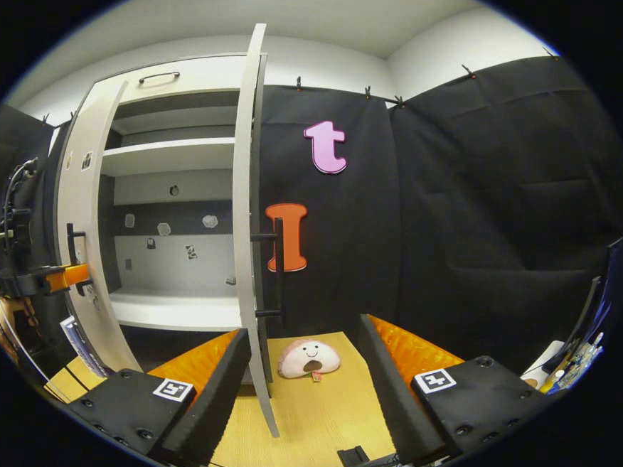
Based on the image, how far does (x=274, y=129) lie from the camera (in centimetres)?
87.6

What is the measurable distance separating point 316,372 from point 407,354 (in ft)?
2.325

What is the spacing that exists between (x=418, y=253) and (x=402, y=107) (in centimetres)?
92.5

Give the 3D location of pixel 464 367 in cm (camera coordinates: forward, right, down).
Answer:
(6.2, 6.5, 6.3)

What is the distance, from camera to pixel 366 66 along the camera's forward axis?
115.4 centimetres

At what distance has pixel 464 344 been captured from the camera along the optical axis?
73.0 cm

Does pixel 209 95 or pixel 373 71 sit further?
pixel 373 71

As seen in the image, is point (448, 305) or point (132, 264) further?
point (448, 305)

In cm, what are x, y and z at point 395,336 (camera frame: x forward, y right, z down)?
(11.3, 4.9, 6.7)

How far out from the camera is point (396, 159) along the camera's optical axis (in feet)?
3.556

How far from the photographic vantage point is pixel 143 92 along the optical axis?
324 mm

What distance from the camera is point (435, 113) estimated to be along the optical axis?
866 millimetres

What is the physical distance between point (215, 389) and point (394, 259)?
106.9cm

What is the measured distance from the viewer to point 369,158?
100.6cm

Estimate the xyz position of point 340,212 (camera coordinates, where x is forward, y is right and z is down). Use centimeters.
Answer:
(96.2, 12.3, -10.3)

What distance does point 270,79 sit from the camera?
910 millimetres

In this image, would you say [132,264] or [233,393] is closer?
[233,393]

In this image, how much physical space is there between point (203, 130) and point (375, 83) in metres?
1.183

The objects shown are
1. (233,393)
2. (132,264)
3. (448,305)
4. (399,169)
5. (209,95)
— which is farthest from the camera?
(399,169)

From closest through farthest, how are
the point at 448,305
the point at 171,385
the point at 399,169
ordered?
the point at 171,385 → the point at 448,305 → the point at 399,169

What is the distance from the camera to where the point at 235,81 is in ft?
1.304

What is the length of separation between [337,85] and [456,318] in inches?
58.14

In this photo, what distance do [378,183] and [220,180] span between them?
70.1cm
